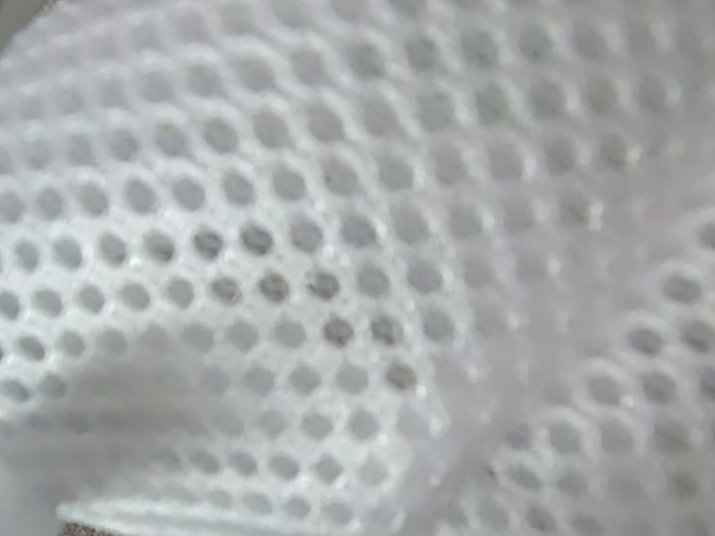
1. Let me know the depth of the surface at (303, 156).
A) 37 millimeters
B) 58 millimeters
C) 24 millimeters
B) 58 millimeters
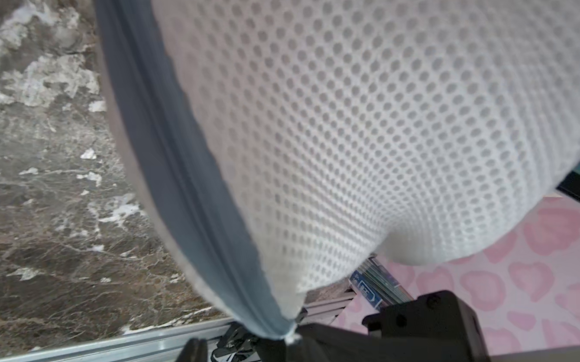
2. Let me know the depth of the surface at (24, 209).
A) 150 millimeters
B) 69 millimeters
A) 150 millimeters
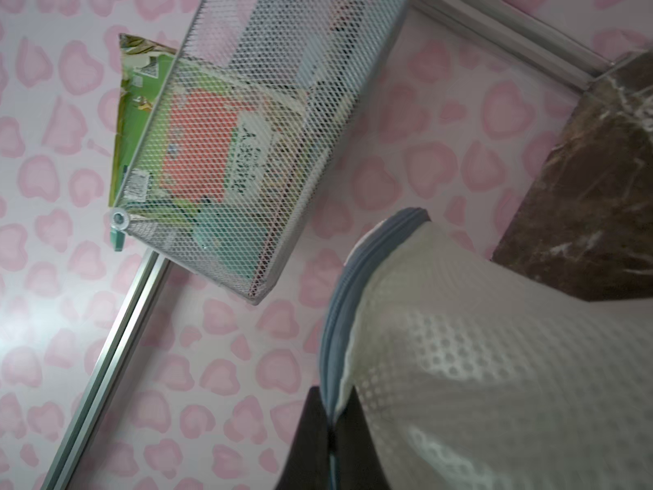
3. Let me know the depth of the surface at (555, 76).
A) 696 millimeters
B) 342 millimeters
B) 342 millimeters
